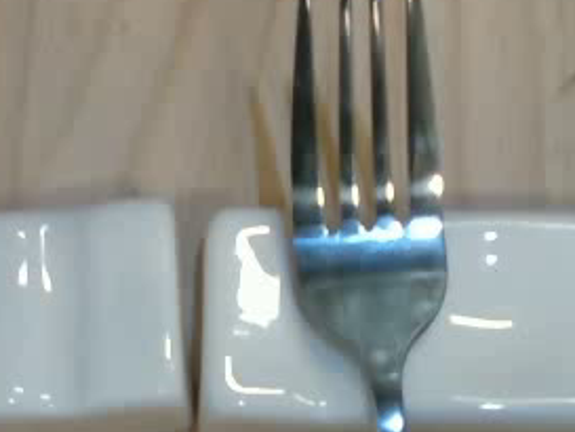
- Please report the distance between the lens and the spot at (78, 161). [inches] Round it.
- around 10 inches
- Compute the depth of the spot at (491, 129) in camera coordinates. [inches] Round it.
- around 10 inches
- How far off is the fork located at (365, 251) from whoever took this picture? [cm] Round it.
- around 22 centimeters
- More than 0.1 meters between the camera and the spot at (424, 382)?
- yes
